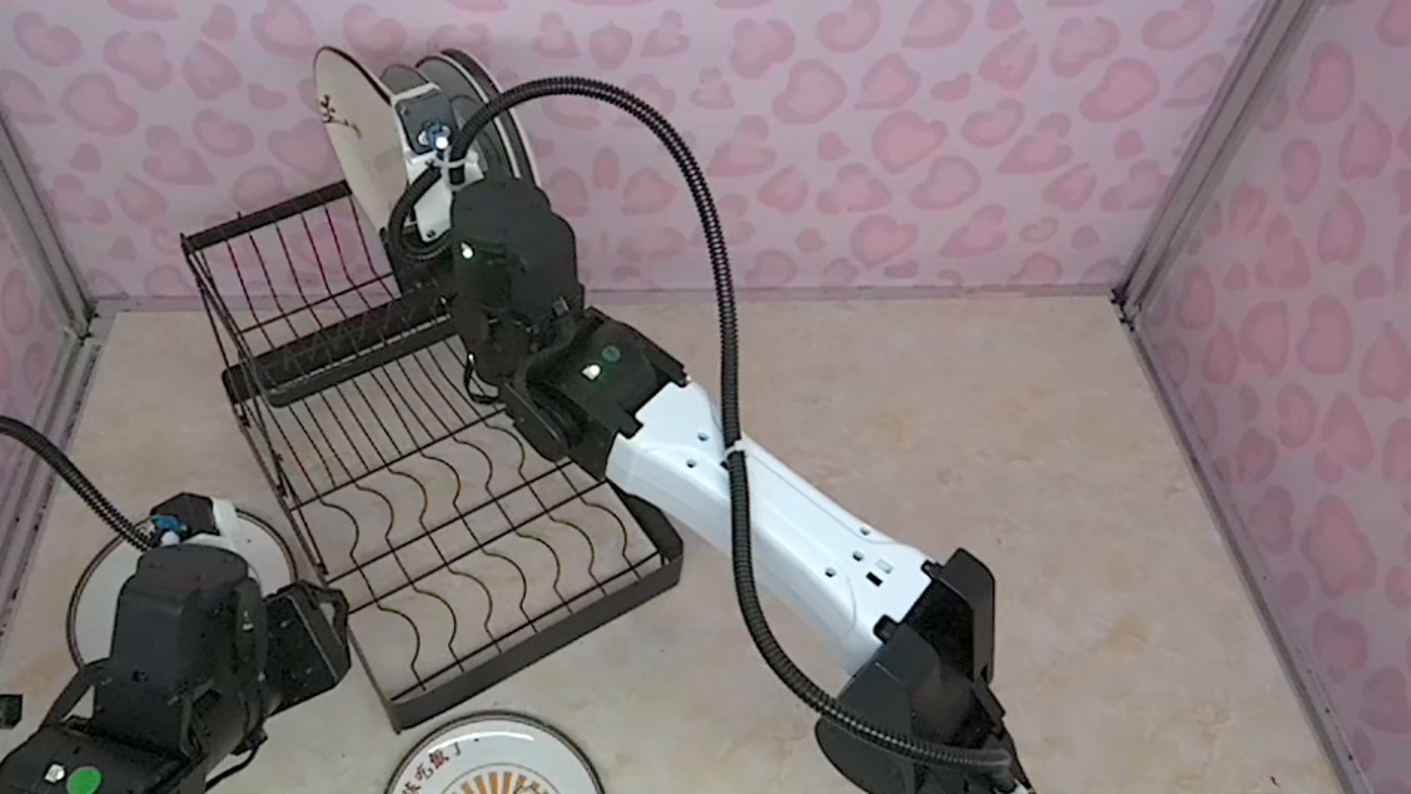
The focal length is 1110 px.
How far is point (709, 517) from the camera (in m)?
0.61
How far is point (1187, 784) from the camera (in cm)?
89.4
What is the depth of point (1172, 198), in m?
1.16
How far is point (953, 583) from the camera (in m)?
0.58
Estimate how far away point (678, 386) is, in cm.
63.6
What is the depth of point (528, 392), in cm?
63.5
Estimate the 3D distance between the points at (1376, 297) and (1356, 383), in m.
0.07
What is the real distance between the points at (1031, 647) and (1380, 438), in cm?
33.3
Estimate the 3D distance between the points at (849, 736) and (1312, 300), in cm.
71.2
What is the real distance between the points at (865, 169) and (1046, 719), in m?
0.56
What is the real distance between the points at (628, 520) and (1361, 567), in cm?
62.7
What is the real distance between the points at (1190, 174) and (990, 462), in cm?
36.1
